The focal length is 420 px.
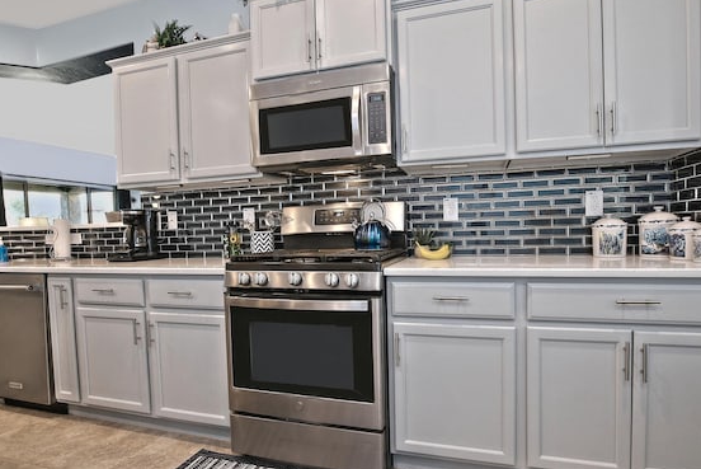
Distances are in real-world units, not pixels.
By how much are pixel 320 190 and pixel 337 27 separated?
0.89 m

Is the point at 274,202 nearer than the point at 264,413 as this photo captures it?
No

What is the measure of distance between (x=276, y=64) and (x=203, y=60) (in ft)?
1.76

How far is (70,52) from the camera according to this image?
339 cm

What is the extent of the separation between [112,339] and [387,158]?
1760 millimetres

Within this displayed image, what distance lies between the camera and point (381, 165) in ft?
7.55

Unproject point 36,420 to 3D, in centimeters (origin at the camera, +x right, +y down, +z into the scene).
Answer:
(-182, 108, 248)

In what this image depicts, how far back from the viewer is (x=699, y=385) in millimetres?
1434

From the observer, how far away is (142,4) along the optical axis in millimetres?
3067

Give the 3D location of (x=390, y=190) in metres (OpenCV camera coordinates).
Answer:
(0.23, -0.25, 2.39)

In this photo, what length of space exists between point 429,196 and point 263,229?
105cm

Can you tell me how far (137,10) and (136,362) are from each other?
2477 millimetres

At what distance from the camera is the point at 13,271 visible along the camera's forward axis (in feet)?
8.18

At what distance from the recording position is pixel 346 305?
176cm

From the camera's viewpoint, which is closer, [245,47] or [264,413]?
[264,413]

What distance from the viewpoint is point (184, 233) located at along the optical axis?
2.88m

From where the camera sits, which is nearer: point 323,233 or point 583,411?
point 583,411

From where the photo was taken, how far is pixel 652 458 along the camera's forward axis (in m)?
1.49

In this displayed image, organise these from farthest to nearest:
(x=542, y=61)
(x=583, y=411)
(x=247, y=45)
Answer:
(x=247, y=45), (x=542, y=61), (x=583, y=411)

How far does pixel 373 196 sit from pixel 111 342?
1643mm

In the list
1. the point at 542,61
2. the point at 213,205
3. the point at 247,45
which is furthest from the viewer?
the point at 213,205

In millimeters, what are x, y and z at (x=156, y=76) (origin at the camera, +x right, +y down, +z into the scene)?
(-1151, -937, 2540)

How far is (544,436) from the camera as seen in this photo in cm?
161
